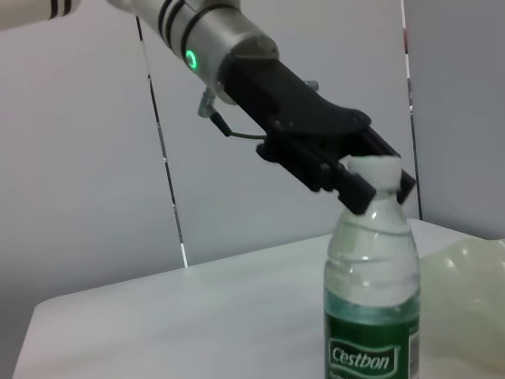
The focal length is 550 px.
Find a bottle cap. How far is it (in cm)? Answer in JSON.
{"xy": [381, 172], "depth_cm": 32.0}
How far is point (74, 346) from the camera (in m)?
0.603
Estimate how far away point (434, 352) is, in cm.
47.5
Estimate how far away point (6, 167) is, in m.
0.767
